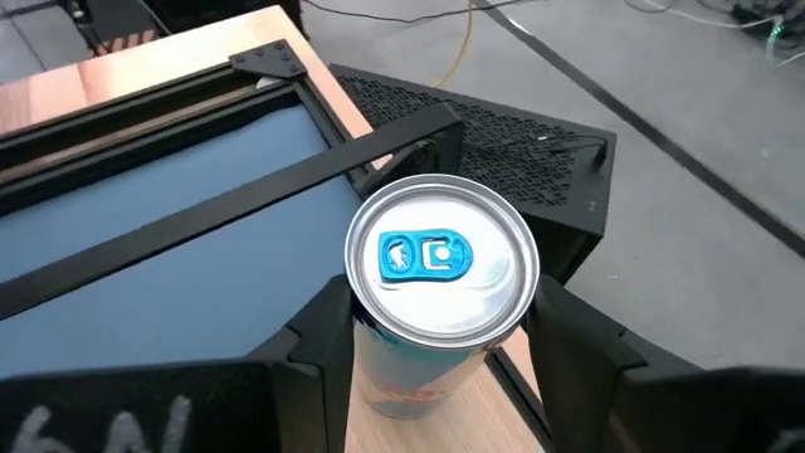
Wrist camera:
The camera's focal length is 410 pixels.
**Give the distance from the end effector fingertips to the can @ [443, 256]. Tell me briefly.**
Right now, the can @ [443, 256] is 0.011 m from the gripper tips.

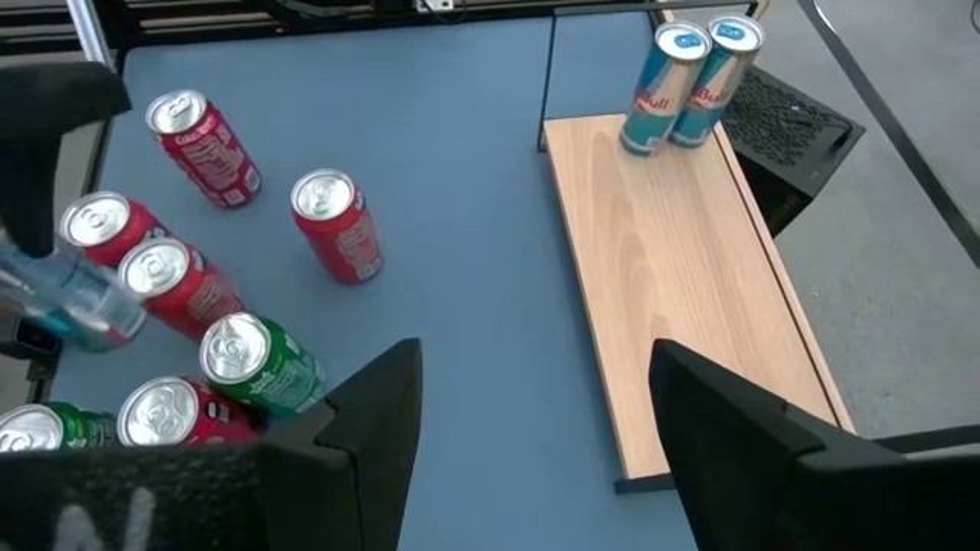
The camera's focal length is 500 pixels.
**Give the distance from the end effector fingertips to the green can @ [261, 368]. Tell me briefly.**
Right now, the green can @ [261, 368] is 0.310 m from the gripper tips.

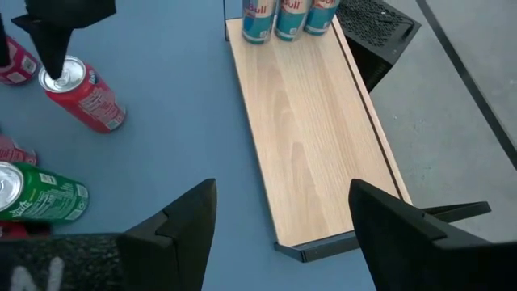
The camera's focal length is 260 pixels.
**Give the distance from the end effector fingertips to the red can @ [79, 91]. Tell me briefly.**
Right now, the red can @ [79, 91] is 0.339 m from the gripper tips.

